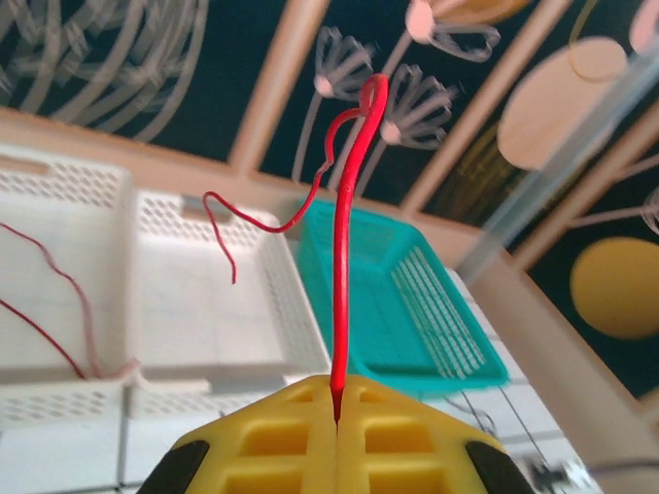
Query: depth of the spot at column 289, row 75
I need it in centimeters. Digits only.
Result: 56
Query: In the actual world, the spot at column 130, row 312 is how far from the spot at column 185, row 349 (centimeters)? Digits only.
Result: 11
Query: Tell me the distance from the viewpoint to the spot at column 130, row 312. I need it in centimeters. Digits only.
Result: 40
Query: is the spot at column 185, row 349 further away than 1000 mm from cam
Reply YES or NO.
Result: NO
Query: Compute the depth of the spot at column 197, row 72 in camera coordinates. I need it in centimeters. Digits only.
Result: 53
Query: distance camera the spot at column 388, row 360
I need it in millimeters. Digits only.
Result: 632
